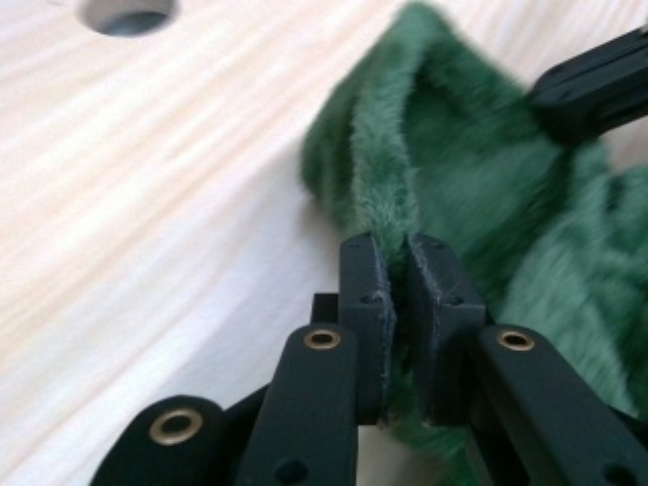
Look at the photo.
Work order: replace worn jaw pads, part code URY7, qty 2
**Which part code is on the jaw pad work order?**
URY7

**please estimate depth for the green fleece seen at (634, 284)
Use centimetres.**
14.0 cm

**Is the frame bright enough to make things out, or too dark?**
Bright enough

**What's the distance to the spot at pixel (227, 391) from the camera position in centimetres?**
14.9 cm

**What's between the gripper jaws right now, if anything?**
The jaws are gripping a fold of fuzzy green fabric.

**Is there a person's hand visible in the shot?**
No, none visible

